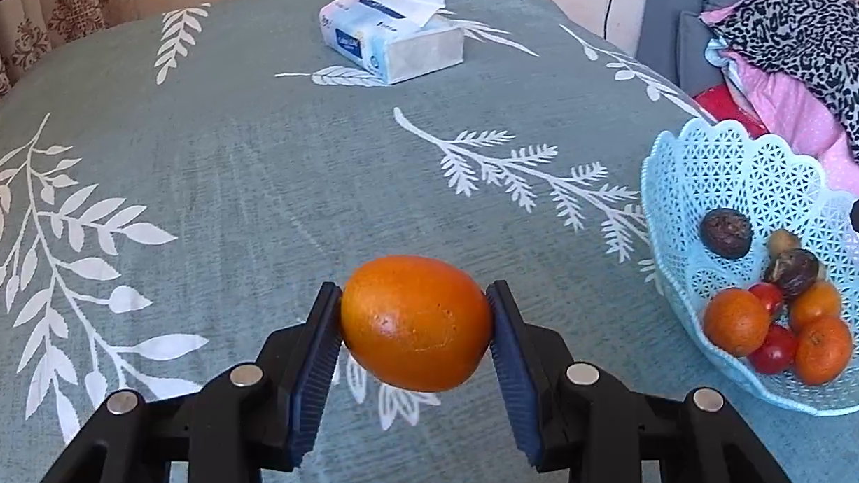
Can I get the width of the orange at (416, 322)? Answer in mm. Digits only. 38
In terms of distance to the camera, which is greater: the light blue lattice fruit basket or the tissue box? tissue box
